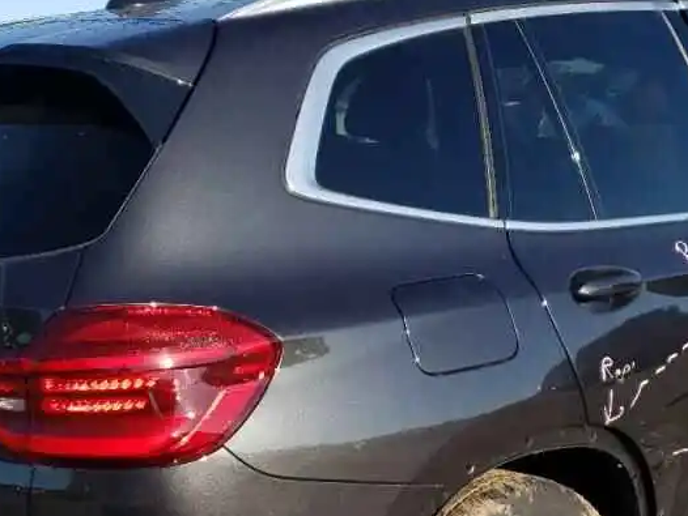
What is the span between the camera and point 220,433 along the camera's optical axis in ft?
7.36

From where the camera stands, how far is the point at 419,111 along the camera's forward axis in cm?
287

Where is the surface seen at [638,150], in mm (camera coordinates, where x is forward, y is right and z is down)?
(3374, 765, -275)

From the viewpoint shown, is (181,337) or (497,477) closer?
(181,337)

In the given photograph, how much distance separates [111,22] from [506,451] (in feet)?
4.11

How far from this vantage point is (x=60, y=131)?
2544mm

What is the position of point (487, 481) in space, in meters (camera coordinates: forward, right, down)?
(2.76, 0.31, 0.49)

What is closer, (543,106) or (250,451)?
(250,451)

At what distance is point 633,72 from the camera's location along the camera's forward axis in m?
3.51

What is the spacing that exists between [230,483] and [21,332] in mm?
456

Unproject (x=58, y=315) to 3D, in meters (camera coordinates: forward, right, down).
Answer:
(2.25, -0.50, 0.10)

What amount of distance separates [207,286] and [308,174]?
37cm

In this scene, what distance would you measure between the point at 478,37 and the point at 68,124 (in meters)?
1.05

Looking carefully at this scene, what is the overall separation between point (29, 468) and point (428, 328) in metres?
0.82

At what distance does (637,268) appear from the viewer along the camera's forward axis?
310 centimetres

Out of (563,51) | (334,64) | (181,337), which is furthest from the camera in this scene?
(563,51)

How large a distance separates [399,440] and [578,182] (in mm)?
973

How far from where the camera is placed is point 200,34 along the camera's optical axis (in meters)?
2.61

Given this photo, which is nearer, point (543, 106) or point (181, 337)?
point (181, 337)

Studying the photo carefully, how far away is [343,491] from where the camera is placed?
238 centimetres

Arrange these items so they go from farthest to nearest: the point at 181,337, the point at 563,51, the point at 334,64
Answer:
the point at 563,51, the point at 334,64, the point at 181,337

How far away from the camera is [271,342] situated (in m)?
2.32

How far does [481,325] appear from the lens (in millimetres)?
2672
